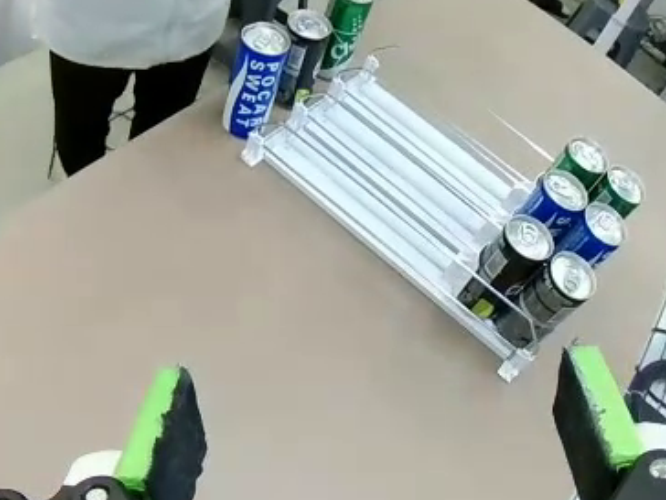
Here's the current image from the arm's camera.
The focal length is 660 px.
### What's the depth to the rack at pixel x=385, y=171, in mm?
765mm

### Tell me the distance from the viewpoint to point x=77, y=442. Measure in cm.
51.1cm

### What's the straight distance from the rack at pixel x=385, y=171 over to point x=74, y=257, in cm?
36.3cm

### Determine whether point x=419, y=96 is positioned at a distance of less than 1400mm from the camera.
Yes

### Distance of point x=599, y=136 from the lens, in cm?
94.9cm

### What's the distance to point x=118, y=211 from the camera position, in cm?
64.1cm

